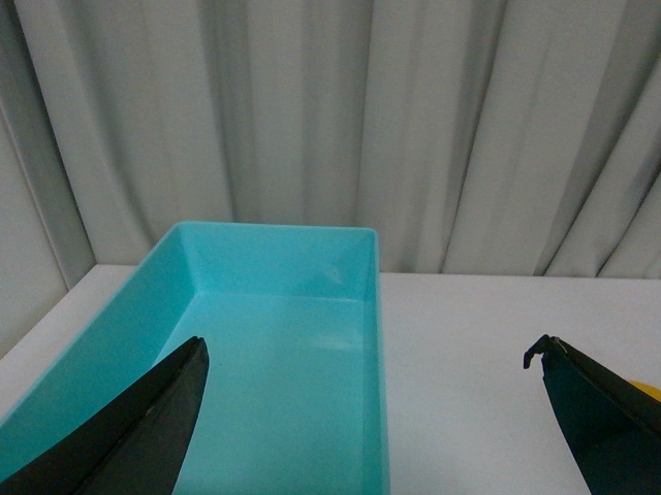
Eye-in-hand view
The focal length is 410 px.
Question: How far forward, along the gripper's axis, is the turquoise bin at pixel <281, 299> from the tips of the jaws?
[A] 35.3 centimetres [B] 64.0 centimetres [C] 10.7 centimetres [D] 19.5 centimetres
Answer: [A]

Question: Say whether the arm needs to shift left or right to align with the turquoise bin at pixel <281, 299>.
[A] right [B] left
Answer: [B]

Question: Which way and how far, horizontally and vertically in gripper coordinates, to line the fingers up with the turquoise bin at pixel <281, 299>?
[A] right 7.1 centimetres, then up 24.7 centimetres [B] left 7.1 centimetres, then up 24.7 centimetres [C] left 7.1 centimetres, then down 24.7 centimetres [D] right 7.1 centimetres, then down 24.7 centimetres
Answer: [C]

